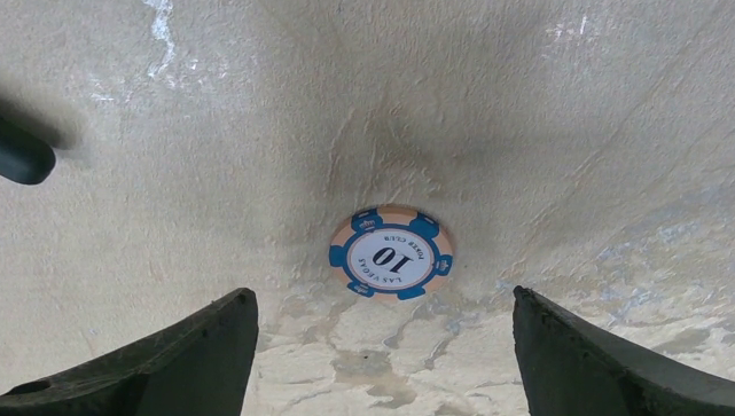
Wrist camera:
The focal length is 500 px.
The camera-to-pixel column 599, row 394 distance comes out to 85 mm.
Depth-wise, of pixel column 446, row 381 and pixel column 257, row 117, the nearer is pixel column 257, row 117.
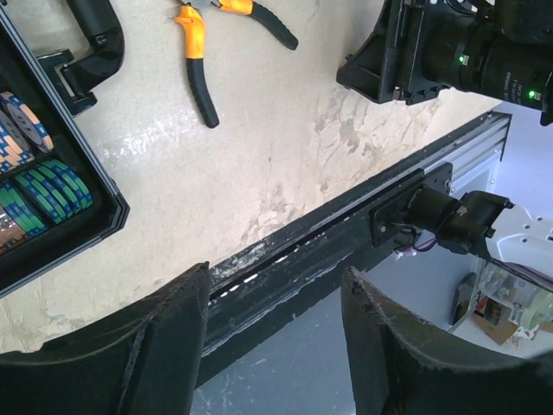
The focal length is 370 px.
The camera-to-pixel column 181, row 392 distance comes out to 108 mm.
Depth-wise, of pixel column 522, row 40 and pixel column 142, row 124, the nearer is pixel column 522, row 40.
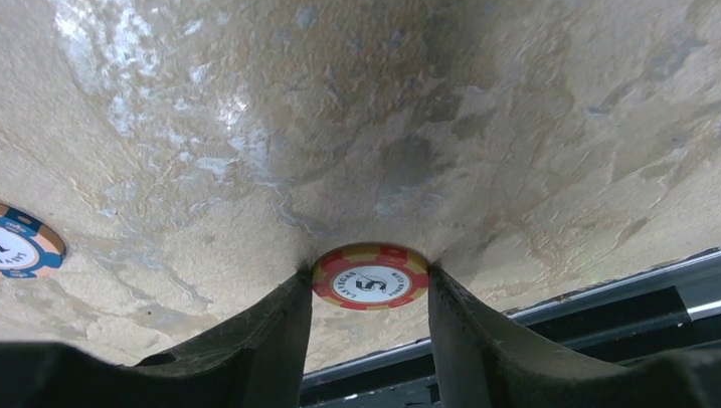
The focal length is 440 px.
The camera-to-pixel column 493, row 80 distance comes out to 87 mm.
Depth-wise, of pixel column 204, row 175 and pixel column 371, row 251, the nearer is pixel column 204, row 175.
